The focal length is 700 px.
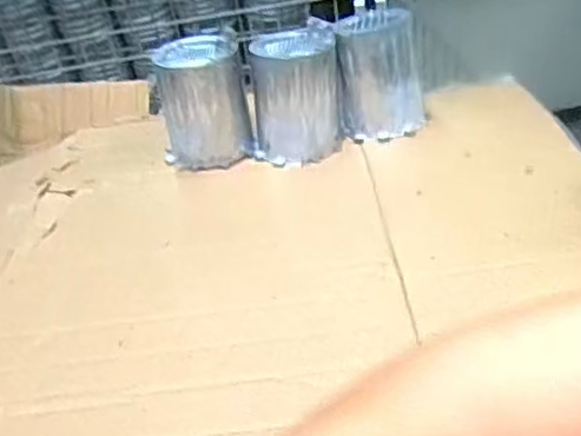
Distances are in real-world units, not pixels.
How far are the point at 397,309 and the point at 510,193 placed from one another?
0.17 m

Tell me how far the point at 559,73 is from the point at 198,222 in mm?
1847

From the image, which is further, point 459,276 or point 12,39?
point 12,39

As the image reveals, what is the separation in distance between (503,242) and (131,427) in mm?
327

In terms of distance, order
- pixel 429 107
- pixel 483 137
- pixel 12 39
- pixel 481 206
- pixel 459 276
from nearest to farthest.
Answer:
pixel 459 276 < pixel 481 206 < pixel 483 137 < pixel 429 107 < pixel 12 39

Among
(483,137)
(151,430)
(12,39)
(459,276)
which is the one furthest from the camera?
(12,39)

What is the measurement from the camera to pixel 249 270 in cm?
58.2

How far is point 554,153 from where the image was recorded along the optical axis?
0.66m

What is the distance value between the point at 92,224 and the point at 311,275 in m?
0.23

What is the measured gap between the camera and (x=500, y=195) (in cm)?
62.3

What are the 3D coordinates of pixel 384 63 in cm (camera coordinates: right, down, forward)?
(9.5, -15.6, 70.9)

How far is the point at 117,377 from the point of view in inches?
19.80

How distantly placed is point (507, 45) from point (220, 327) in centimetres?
185.0

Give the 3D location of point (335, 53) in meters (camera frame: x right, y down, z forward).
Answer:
(0.045, -0.166, 0.713)

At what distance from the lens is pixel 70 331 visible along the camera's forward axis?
0.54 m

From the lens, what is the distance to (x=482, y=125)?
2.347ft

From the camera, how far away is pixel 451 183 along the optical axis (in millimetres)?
648

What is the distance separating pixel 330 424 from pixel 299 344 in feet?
0.78

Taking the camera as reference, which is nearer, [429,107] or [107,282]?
[107,282]

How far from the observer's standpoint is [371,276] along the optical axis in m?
0.56

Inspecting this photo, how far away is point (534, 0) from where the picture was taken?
206.1 centimetres

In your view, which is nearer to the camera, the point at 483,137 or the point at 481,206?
the point at 481,206

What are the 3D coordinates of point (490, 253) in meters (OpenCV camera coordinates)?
(0.164, 0.029, 0.567)
